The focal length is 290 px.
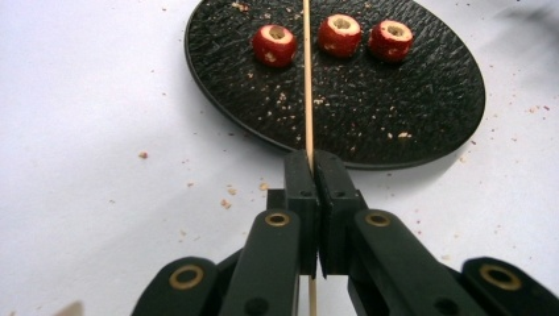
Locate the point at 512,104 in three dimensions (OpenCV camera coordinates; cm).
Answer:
(18.5, -4.2, 22.4)

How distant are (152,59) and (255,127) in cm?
10.5

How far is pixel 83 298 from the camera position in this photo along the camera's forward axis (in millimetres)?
116

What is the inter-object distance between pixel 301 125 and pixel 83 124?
0.125 meters

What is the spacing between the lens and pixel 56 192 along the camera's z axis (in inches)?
5.47

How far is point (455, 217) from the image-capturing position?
16.0cm

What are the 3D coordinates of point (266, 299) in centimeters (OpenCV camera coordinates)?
(-0.2, 2.4, 4.8)

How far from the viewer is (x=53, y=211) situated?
0.439 feet

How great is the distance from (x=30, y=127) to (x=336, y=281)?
7.12 inches

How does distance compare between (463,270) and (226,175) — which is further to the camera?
(226,175)

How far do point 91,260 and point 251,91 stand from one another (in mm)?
118

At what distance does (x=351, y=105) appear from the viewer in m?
0.185

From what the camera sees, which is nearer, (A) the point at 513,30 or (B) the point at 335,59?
(B) the point at 335,59

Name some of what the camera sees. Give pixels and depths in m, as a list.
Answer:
- fruits (342, 34): 0.198 m
- plate (410, 111): 0.186 m

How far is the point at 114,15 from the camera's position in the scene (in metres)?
0.220

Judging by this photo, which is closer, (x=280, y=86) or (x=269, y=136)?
(x=269, y=136)

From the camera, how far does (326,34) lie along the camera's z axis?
7.95 inches

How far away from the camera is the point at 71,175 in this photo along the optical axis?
0.145 meters
